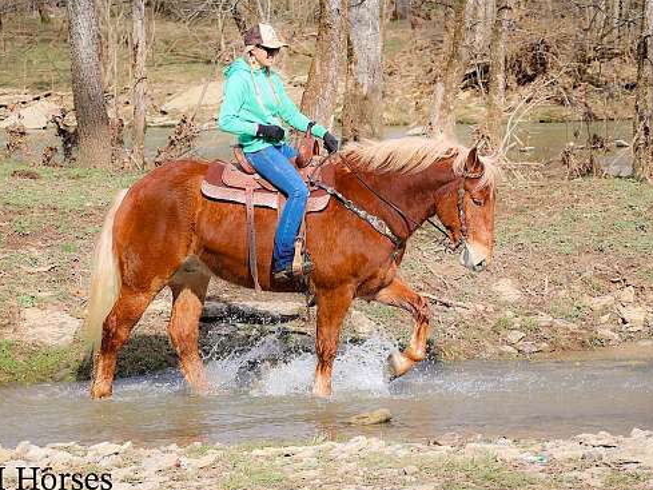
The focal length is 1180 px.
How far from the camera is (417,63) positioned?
42.2 metres

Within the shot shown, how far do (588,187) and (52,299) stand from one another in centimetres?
836

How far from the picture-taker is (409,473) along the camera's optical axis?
21.5 feet

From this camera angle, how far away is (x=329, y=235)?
9.69 metres

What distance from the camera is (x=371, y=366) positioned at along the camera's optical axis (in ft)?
35.0

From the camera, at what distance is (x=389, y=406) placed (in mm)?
9456

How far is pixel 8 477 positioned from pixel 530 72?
29449mm

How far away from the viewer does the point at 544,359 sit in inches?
443

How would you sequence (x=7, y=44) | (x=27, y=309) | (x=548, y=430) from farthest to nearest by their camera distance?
(x=7, y=44), (x=27, y=309), (x=548, y=430)

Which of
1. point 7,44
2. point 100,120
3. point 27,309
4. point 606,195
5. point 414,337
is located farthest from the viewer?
point 7,44

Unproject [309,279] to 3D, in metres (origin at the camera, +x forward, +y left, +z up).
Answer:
(9.81, 0.14, -0.29)

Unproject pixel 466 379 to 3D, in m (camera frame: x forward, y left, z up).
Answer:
(10.46, -1.24, -1.19)

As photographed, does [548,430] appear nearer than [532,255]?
Yes

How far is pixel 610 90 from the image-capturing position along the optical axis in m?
20.9

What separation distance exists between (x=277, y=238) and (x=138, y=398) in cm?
185

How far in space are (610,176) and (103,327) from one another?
10.3m

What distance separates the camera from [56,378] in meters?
10.9

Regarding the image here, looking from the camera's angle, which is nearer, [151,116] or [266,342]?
[266,342]

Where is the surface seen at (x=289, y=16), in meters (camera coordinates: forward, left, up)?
(35.32, 1.12, 6.84)

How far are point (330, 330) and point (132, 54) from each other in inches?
531

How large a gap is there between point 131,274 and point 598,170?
1040 cm

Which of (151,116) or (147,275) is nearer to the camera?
(147,275)

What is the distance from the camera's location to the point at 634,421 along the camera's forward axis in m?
8.66
